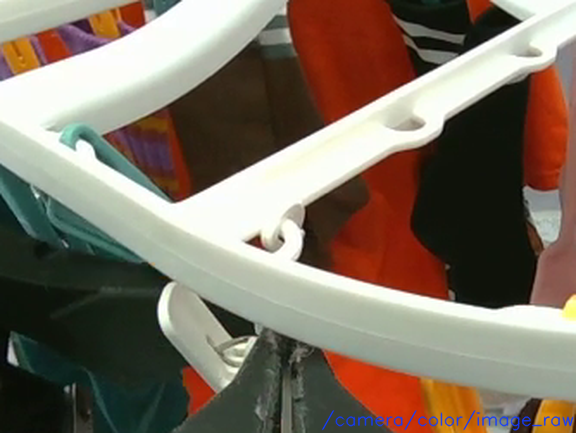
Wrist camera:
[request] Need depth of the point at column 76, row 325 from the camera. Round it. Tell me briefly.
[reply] Estimated at 20cm.
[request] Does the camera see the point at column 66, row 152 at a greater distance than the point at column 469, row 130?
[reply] No
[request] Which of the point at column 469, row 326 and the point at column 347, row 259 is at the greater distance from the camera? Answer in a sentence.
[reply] That would be the point at column 347, row 259.
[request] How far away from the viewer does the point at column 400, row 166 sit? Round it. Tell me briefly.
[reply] About 56cm from the camera.
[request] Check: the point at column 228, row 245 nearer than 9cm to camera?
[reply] No
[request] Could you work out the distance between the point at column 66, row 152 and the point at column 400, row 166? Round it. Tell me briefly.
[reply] 43cm or so.
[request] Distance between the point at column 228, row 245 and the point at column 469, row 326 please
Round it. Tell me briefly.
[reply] Around 5cm, point to point.
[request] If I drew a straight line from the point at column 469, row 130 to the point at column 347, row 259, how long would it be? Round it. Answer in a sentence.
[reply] That's roughly 19cm.
